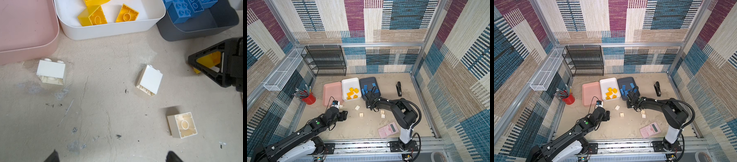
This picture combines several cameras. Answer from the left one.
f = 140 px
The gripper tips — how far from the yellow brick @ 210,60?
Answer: Estimated at 24.6 centimeters.
